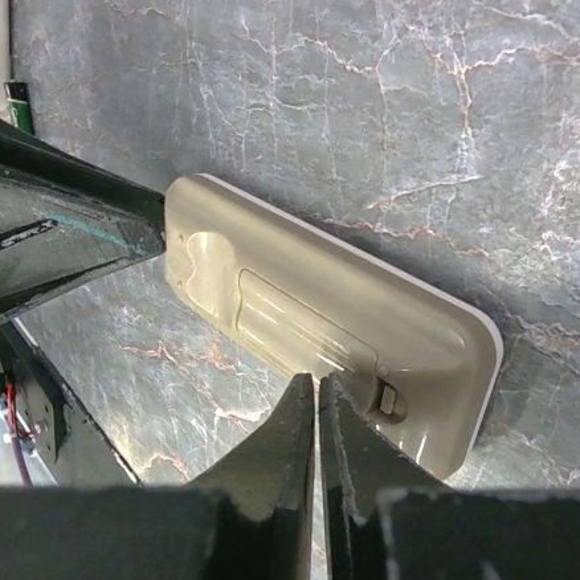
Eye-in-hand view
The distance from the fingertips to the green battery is 26 centimeters.
